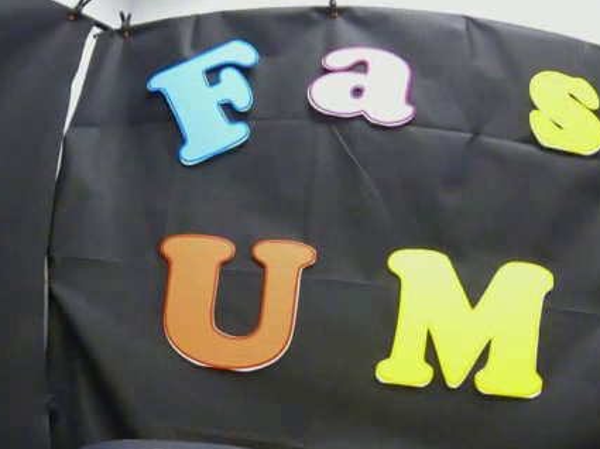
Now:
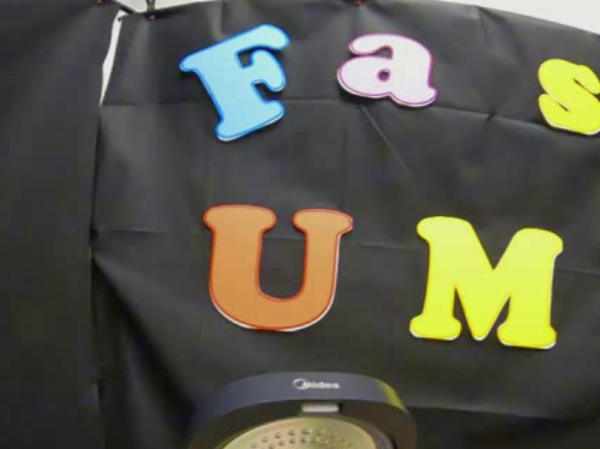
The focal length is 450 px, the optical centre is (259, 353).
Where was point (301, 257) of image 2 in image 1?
[259, 292]
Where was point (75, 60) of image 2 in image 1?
[41, 79]
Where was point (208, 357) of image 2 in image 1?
[158, 395]
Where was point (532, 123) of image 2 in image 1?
[522, 143]
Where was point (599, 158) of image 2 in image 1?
[596, 182]
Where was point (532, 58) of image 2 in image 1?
[523, 71]
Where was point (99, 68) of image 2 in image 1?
[68, 88]
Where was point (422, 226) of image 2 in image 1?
[394, 260]
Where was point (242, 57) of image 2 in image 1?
[209, 75]
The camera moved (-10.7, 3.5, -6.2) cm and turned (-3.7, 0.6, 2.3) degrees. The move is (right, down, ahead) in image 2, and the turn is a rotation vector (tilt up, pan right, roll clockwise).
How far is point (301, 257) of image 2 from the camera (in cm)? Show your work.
Same point in image 1: (259, 292)
Lens distortion: too large to triangulate
Estimated depth ≈ 96.0 cm
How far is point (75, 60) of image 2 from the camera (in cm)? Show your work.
Same point in image 1: (41, 79)
Lens distortion: too large to triangulate
Estimated depth ≈ 79.9 cm
